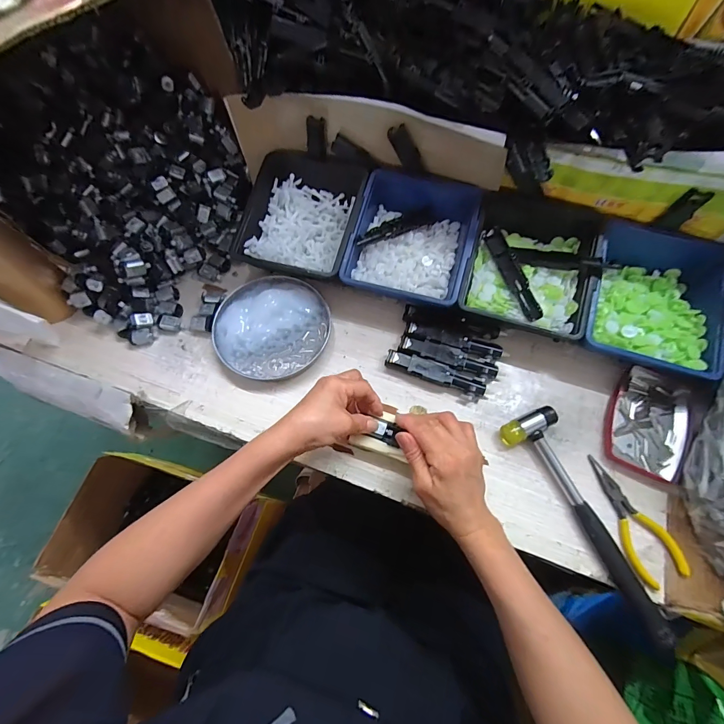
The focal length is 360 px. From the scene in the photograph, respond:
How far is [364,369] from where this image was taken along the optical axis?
44.6 cm

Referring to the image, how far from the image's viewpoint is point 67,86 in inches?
17.67

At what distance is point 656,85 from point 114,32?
64.1cm

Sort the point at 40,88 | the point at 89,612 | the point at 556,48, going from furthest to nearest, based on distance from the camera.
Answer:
1. the point at 40,88
2. the point at 556,48
3. the point at 89,612

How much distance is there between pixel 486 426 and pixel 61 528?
735mm

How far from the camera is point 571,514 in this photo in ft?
1.224

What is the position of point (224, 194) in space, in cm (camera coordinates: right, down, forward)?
(-19.4, -23.6, 50.4)

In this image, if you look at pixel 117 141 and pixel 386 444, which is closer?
pixel 386 444

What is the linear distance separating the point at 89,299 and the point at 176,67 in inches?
13.38

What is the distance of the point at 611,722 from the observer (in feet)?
0.836

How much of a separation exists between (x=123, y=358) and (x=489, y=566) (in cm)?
47.6

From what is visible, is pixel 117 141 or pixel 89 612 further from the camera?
pixel 117 141

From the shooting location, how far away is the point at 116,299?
45.7 centimetres

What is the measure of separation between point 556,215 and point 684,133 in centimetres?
13.4

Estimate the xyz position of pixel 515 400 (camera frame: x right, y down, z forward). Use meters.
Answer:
(0.184, 0.046, 0.429)

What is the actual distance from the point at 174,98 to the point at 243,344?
0.375 meters

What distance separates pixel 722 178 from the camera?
1.167 ft

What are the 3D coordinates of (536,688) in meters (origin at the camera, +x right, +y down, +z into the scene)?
(0.139, 0.259, 0.284)

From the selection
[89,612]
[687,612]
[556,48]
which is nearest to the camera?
[89,612]

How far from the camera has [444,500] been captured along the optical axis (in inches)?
12.70

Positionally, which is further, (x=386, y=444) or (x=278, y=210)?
(x=278, y=210)

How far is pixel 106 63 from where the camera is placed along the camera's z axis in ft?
1.628

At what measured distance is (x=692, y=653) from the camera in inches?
14.27
